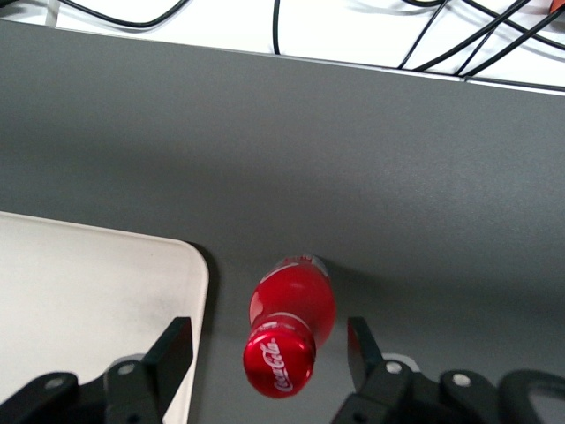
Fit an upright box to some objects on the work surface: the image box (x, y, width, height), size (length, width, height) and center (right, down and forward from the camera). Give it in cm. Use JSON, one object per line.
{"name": "red Coca-Cola bottle", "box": [243, 255, 92, 143], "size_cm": [4.1, 4.0, 18.4], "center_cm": [0.9, 5.0, 21.8]}

